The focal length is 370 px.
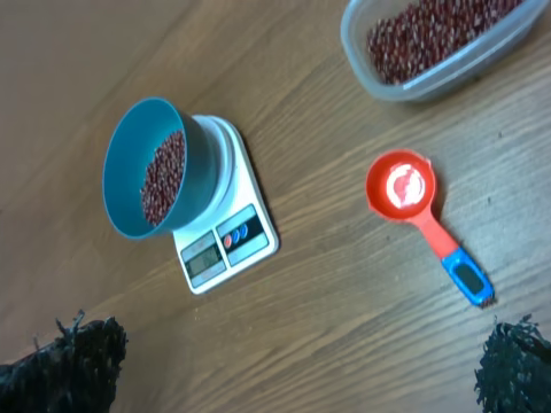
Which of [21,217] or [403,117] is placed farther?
[21,217]

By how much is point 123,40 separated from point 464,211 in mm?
603

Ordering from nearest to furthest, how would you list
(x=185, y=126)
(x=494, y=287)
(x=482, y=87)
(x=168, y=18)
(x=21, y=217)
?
(x=494, y=287), (x=482, y=87), (x=185, y=126), (x=168, y=18), (x=21, y=217)

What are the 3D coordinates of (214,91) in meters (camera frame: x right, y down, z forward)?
(-0.087, -0.167, 0.548)

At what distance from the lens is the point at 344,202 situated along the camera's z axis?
39.4cm

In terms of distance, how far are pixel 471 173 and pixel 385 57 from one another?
13.3 centimetres

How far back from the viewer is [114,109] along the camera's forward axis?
722 mm

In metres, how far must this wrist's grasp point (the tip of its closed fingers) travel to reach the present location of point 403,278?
0.278

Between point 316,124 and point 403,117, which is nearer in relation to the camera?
point 403,117

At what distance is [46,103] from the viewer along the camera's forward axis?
0.727 metres

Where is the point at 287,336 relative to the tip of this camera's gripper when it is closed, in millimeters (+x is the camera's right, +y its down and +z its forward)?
(6, 112, 326)

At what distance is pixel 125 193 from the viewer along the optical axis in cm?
51.3

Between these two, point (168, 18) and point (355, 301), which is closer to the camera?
point (355, 301)

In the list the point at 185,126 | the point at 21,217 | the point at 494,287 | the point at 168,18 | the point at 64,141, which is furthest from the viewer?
the point at 21,217

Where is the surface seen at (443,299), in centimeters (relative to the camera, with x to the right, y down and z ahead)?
(15.0, 8.4, 32.0)

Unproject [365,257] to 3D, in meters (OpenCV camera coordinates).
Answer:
(0.092, 0.052, 0.372)

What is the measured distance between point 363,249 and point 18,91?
669 mm

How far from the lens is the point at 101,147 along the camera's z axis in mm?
733

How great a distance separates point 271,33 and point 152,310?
0.433 m

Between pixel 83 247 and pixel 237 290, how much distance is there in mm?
403

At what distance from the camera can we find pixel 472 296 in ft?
0.969

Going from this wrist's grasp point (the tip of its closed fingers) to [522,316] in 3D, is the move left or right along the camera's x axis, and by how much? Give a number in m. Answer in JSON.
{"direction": "right", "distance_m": 0.190}

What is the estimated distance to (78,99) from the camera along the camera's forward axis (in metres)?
0.736

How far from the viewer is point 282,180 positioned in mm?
449

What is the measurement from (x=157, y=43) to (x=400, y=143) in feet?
1.599

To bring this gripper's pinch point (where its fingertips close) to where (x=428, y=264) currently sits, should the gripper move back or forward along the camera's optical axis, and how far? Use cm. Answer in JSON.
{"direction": "forward", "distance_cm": 23.8}

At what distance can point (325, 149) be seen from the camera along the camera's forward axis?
41.6 cm
